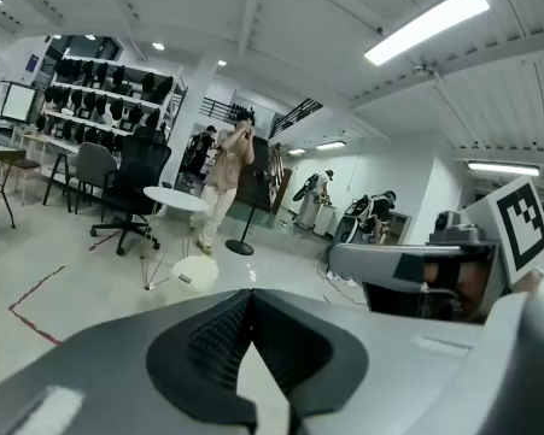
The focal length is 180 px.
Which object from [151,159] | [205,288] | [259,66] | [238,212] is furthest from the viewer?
[238,212]

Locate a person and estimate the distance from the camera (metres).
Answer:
(228,168), 1.902 metres

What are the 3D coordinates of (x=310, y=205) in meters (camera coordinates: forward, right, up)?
(4.702, 1.000, 0.305)

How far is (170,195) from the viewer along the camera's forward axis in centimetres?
117.3

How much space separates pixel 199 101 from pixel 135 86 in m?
0.916

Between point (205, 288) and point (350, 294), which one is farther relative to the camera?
point (350, 294)

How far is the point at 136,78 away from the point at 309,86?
8.734ft

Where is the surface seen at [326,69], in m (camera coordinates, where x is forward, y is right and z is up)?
(2.235, 0.870, 2.210)

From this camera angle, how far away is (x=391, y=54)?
117.9 cm

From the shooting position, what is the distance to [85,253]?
1018 mm

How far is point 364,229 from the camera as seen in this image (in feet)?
8.808

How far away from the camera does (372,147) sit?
3939 mm

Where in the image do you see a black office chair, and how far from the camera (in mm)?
[130,193], 1443 mm

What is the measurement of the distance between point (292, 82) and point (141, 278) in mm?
3292

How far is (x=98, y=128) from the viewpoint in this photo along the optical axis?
1472 mm

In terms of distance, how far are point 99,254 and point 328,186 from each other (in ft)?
17.142

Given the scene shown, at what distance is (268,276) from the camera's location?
2.080 meters

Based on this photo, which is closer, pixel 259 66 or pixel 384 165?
pixel 259 66

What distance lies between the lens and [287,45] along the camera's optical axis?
1931mm
